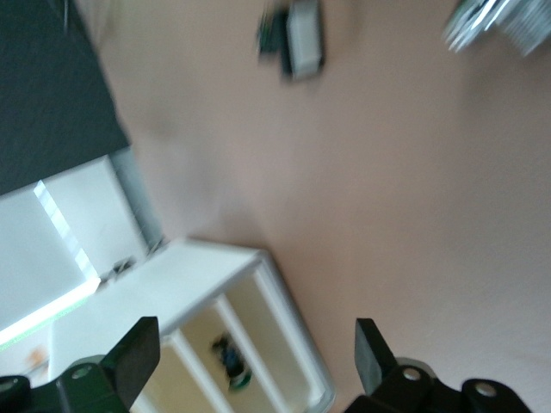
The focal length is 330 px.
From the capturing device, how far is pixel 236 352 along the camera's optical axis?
0.506 m

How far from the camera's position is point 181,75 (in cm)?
42.0

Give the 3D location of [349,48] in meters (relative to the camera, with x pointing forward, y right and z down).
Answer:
(0.231, 0.050, -0.113)

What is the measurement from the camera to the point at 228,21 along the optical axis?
30.8 cm

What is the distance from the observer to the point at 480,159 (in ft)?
0.662

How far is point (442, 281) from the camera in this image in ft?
0.883

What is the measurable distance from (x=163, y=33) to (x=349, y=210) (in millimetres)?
312

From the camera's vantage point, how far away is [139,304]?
0.473 metres

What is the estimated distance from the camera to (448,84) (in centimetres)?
19.5

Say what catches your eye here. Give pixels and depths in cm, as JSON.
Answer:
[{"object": "cabinet", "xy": [197, 284], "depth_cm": 44.9}, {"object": "green-capped button", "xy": [233, 368], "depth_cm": 50.5}]

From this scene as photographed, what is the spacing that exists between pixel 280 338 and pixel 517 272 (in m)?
0.353

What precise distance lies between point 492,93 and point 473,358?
222 millimetres

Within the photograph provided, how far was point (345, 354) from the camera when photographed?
1.470ft

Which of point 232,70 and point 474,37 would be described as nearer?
point 474,37

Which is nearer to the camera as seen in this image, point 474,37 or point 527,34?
point 527,34

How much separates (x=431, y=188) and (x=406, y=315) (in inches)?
5.67

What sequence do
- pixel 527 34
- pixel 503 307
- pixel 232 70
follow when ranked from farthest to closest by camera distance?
pixel 232 70, pixel 503 307, pixel 527 34

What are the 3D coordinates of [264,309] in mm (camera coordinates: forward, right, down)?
(483, -20, 144)
